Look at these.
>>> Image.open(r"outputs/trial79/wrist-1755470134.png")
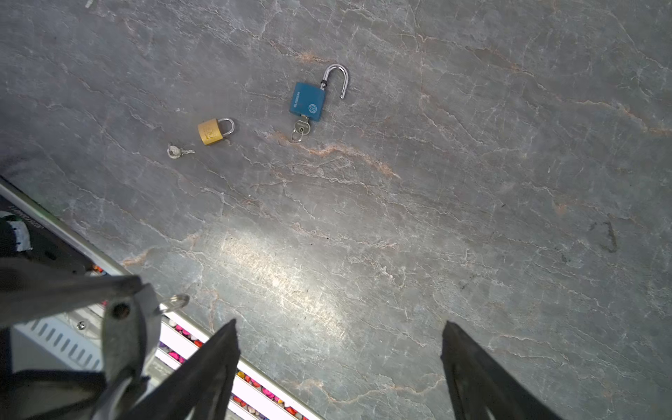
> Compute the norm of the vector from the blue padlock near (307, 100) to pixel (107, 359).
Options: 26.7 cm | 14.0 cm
26.7 cm
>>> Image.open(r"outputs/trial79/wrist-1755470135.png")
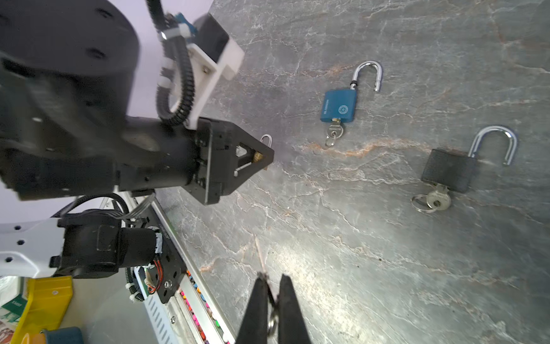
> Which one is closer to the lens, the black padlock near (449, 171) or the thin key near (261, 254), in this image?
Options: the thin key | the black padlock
the black padlock
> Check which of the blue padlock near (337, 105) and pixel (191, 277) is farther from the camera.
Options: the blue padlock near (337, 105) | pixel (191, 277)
pixel (191, 277)
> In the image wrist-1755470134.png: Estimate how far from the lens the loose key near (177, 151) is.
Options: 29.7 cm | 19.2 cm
29.7 cm
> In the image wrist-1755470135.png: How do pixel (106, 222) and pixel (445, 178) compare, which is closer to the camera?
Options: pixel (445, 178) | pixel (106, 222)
pixel (445, 178)
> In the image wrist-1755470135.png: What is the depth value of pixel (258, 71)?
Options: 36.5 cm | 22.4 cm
36.5 cm
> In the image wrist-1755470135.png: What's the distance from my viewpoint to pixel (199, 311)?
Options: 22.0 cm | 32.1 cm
32.1 cm
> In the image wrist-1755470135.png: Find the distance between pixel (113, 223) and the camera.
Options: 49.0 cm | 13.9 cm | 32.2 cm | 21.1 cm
32.2 cm
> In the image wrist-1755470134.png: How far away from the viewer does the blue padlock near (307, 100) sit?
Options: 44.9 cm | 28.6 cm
28.6 cm
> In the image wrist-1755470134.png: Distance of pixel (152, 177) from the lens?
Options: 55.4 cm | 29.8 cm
29.8 cm
